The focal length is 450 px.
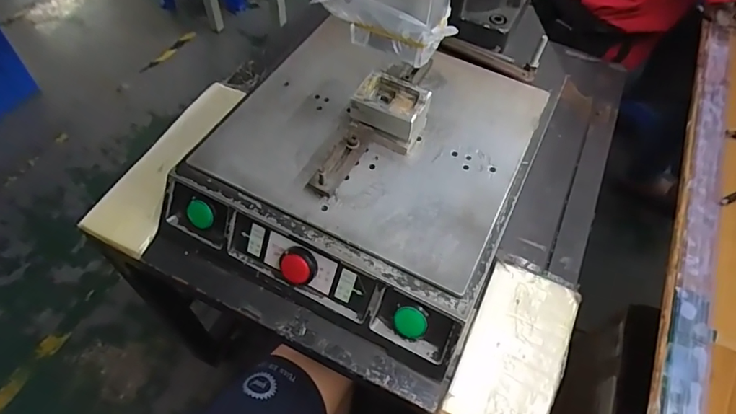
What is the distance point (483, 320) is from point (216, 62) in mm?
1491

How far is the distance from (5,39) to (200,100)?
36.28 inches

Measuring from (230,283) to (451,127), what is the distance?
1.103 feet

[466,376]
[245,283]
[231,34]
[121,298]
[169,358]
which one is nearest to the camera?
[466,376]

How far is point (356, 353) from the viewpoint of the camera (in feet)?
1.662

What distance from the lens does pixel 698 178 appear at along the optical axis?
1.834ft

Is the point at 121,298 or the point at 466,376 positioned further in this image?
the point at 121,298

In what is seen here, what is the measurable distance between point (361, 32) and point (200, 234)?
301 millimetres

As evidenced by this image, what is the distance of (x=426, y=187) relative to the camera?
1.749 ft

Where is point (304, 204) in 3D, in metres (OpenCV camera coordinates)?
(-0.071, -0.003, 0.509)

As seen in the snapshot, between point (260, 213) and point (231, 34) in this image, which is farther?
point (231, 34)

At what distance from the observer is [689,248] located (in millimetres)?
503

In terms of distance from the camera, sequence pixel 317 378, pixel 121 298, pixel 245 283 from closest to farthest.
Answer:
pixel 245 283, pixel 317 378, pixel 121 298

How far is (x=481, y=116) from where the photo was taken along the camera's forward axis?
599 mm

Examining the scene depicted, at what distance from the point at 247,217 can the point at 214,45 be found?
1.355 m

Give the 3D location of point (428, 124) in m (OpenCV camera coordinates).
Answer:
(0.078, -0.105, 0.579)

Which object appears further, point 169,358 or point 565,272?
point 169,358

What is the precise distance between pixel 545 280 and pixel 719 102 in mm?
372

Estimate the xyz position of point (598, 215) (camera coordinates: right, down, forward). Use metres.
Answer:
(0.762, 0.027, 1.503)

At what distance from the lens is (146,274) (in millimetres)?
691

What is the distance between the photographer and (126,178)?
22.81 inches

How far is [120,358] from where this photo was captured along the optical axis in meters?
1.128

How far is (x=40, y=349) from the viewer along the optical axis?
1.091 m
